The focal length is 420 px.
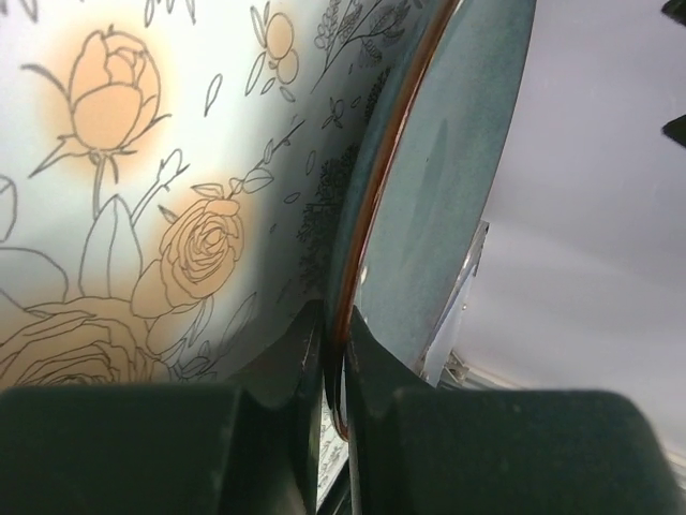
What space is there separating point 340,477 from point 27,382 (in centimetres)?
27.9

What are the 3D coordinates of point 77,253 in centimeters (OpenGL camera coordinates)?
(-4.4, 0.1, -7.1)

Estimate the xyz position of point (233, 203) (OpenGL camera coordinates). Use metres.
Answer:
(-0.025, 0.014, -0.102)

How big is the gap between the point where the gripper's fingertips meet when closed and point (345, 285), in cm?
4.4

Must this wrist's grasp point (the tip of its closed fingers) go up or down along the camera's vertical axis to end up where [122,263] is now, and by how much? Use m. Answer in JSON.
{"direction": "up", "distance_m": 0.018}

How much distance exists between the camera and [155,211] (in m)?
0.08

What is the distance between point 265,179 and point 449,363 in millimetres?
627

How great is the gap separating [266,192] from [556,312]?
523 millimetres

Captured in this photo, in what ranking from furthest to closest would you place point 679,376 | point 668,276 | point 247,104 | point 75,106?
point 679,376
point 668,276
point 247,104
point 75,106

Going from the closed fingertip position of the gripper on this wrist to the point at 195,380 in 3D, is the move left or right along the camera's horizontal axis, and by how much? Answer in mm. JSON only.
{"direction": "left", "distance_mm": 36}

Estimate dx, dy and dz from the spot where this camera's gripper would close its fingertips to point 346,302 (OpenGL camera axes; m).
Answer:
(0.005, 0.007, 0.040)

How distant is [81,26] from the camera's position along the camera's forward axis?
60mm

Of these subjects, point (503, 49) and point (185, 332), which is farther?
point (503, 49)

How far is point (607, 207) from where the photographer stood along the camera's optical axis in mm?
417

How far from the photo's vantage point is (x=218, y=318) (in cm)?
11.2

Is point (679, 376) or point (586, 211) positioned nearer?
point (586, 211)

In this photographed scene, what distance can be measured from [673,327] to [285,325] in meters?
0.51

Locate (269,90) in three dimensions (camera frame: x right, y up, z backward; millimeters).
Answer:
(-15, 41, -100)

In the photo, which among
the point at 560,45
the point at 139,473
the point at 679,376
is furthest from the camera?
the point at 679,376

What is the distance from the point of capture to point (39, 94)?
59mm

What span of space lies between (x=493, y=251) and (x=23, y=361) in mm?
524

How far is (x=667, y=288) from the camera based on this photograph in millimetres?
437

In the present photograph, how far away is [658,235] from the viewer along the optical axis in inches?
16.10

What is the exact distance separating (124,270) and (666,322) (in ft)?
1.84

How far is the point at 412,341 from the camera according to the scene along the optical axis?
0.25 metres

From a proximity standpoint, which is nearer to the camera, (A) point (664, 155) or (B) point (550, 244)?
(A) point (664, 155)

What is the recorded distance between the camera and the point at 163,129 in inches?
3.07
